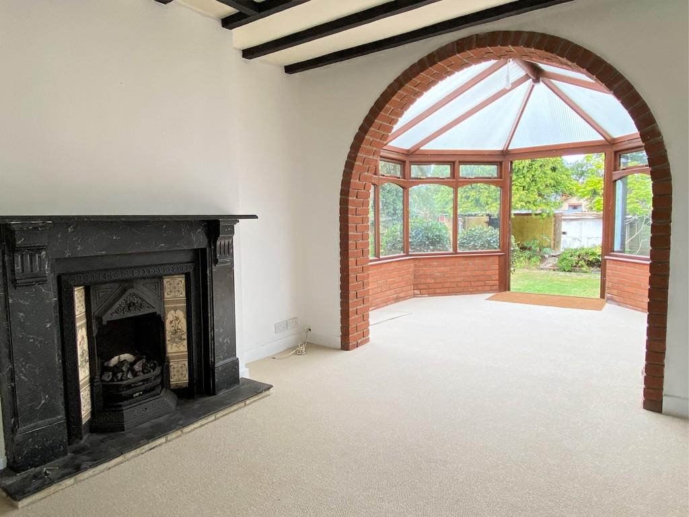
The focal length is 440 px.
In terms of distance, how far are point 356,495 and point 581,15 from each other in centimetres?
327

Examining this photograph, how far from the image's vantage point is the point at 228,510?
197 centimetres

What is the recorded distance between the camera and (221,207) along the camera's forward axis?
329cm

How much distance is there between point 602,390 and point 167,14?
13.1ft

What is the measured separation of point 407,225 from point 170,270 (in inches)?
190

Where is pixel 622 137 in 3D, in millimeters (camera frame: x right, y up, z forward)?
(4007, 1744, 6418)

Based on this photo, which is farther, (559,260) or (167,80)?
(559,260)

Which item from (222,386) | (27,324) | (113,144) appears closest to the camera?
(27,324)

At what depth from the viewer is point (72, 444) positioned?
2420mm

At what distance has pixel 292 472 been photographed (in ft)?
7.40

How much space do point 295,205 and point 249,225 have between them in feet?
2.14

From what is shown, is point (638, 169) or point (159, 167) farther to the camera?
point (638, 169)

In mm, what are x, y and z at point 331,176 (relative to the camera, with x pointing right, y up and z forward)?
(-128, 797, 4332)

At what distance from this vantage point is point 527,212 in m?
9.03

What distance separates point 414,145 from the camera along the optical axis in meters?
6.91

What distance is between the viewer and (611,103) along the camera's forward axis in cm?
562

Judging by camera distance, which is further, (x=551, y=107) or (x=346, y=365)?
(x=551, y=107)

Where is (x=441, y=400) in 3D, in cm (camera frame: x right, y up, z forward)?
(68, -99, 312)

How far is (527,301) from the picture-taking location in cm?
664

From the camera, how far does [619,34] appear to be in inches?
113

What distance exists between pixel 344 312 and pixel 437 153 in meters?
3.94

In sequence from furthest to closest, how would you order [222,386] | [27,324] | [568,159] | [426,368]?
[568,159] → [426,368] → [222,386] → [27,324]

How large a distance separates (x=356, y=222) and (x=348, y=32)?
1.66 m
